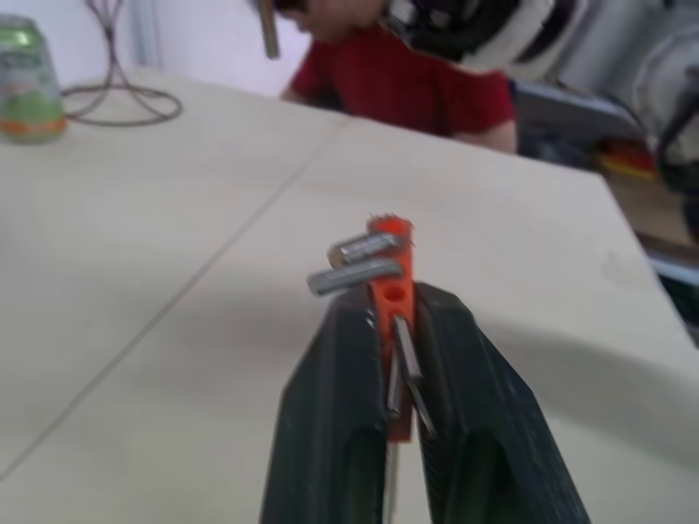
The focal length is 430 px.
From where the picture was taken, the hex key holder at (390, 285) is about 9 centimetres away.
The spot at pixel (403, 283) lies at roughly 9 centimetres from the camera.
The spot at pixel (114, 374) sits 24 centimetres from the camera.
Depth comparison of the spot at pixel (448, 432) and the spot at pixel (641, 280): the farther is the spot at pixel (641, 280).
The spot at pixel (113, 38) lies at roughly 52 centimetres from the camera.
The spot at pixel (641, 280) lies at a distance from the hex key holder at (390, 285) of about 42 centimetres.
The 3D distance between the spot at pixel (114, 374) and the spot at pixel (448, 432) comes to 24 centimetres.
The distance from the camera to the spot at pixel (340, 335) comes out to 7 centimetres.
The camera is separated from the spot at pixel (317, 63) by 82 centimetres.
